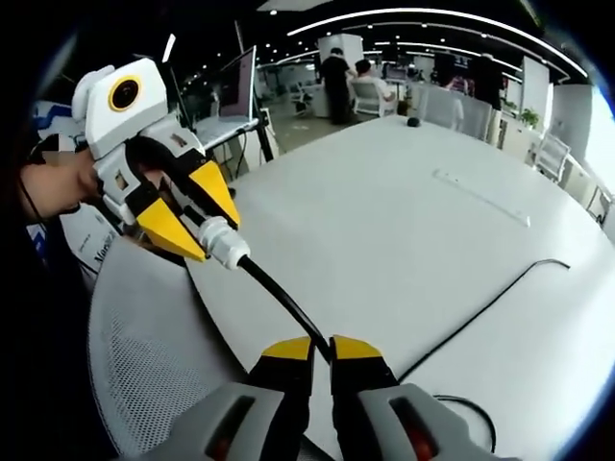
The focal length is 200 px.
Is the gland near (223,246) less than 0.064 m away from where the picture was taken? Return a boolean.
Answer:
False
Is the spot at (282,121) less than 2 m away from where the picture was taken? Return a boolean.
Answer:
False
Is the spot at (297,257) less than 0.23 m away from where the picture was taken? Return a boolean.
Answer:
False
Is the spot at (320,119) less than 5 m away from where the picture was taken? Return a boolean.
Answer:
True
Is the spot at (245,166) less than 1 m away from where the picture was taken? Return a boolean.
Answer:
False
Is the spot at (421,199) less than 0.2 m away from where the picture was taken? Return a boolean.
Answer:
False
